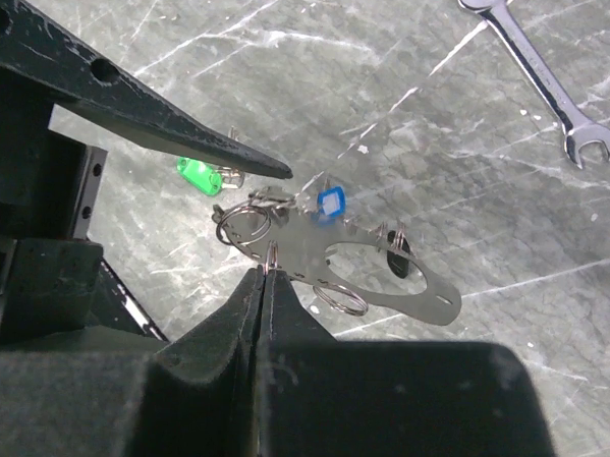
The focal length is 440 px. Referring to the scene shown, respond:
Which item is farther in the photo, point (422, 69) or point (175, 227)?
point (175, 227)

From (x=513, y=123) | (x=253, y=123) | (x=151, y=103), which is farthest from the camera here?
(x=253, y=123)

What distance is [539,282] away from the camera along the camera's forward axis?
34.7 centimetres

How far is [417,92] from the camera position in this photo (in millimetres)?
351

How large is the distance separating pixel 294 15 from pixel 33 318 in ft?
1.000

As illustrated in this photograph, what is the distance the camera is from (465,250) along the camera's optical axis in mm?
356

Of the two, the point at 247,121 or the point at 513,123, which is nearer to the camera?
the point at 513,123

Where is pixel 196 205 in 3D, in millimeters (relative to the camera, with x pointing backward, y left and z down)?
(-400, 100, -22)

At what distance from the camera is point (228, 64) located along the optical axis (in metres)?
0.380

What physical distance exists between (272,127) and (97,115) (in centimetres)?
23.9

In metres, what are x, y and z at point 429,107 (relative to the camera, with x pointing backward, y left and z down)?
(-0.350, -0.097, -0.096)

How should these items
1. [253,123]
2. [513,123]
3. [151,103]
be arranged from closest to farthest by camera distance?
1. [151,103]
2. [513,123]
3. [253,123]

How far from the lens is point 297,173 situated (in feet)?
1.239

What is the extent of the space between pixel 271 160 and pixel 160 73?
27.1 cm

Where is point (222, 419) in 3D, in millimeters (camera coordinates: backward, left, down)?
(-54, 10, 24)

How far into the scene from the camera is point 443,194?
35.5 cm

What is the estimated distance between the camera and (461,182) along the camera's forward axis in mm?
351

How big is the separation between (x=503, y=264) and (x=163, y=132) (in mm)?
291

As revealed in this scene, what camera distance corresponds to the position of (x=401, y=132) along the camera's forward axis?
1.169 feet

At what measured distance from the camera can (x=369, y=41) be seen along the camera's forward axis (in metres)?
0.354

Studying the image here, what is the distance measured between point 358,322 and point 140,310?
0.211 metres

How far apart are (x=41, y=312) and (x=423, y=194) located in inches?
11.01
